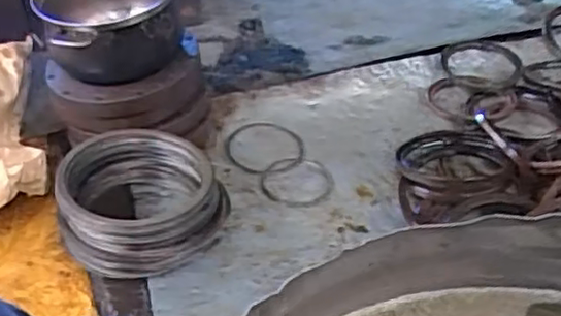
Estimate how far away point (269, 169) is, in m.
1.18
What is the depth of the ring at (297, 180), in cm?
112.7
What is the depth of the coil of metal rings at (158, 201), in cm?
99.7
